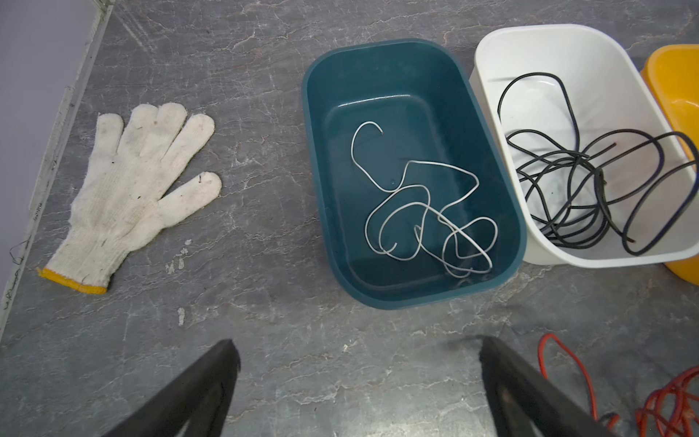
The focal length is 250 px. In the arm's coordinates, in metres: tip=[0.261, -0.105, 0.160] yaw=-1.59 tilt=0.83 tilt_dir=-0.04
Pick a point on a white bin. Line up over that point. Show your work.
White bin: pixel (492, 64)
Going straight down, the gripper lands at: (347, 332)
Offset right in the image ≈ 0.167 m
Offset up in the image ≈ 0.270 m
Image right, in the arm's axes = (cos(yaw), sin(yaw)) = (cos(-1.59), sin(-1.59)) = (-0.019, -1.000)
Image up, in the arm's axes = (-sin(yaw), cos(yaw)) = (1.000, -0.019)
Move = offset right × image right + offset up × image up = 0.167 × (-0.019, -1.000) + 0.270 × (1.000, -0.019) = (0.267, -0.172) m
Target = tip + move = (0.261, -0.105) + (0.267, -0.172) = (0.528, -0.277) m
Length of the move = √(0.267² + (-0.172)²) = 0.318 m
Lined up already (within 0.02 m)? 0.318 ≥ 0.02, so no
